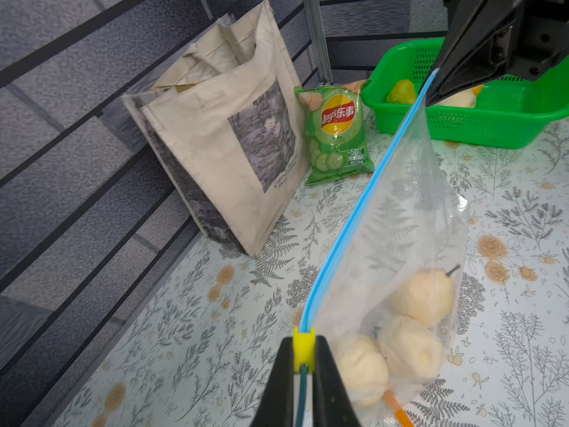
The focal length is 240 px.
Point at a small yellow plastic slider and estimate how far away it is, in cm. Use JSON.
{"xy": [304, 340], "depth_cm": 9.0}
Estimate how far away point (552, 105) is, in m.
0.44
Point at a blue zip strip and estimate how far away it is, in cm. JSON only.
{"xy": [321, 286], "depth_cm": 10.2}
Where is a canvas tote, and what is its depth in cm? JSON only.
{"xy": [219, 117], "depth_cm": 35.1}
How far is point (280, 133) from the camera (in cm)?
44.0
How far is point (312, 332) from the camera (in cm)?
9.3
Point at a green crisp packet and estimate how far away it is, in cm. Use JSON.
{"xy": [335, 129], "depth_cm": 50.3}
